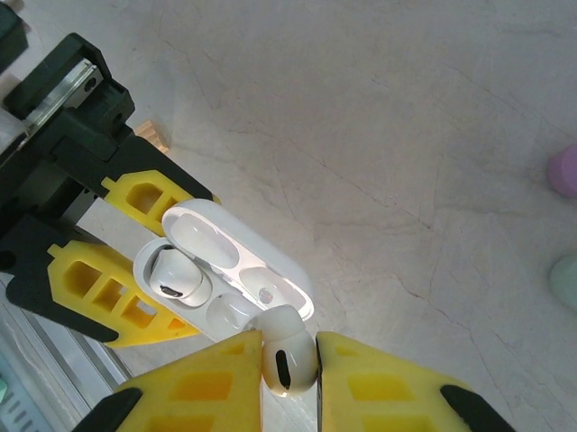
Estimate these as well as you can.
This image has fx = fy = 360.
Query: Does the white earbud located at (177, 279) need to be pushed right or left to be horizontally centred in the photo?
Result: right
Query: Is the white earbud wider than 3 cm across? (yes/no)
Result: no
Query: From the white charging case located at (241, 265) to the white earbud located at (177, 279): what is the 3D move in camera-relative left/right, up/down and forward/back? Use centimetres.
Result: 2.1 cm left, 0.4 cm down and 0.3 cm back
